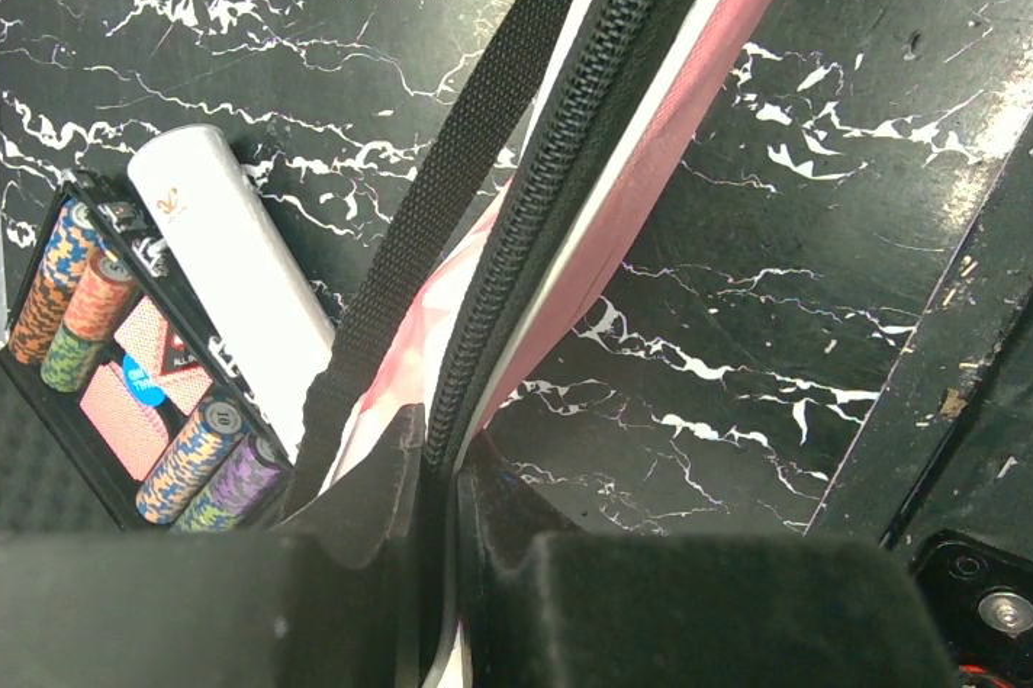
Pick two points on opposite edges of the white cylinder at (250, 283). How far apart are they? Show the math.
Physical size ≈ 6.7 cm
Edge pixels: (205, 309), (294, 259)
Apparent size = √((294 - 205)² + (309 - 259)²) = 102 px
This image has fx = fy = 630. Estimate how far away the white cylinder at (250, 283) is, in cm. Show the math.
Depth = focal length · physical size / apparent size = 630 · 6.7 / 102 = 41.4 cm
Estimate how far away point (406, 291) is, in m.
0.170
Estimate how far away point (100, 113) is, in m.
0.488
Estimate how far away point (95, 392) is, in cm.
54.2
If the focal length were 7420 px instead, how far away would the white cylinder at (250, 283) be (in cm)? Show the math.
Depth = focal length · physical size / apparent size = 7420 · 6.7 / 102 = 487.4 cm
